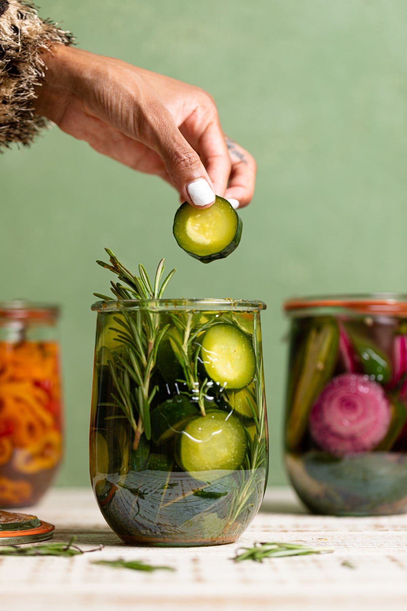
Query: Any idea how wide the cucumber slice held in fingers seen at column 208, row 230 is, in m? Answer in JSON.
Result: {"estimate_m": 0.04}
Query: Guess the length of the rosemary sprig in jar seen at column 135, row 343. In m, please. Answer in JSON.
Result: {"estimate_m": 0.11}
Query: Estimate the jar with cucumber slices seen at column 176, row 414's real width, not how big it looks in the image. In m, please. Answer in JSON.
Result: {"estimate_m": 0.10}
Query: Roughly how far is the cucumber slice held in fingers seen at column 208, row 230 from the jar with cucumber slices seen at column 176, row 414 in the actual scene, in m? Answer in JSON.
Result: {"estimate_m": 0.13}
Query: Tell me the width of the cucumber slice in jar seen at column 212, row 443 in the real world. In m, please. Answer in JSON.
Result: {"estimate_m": 0.04}
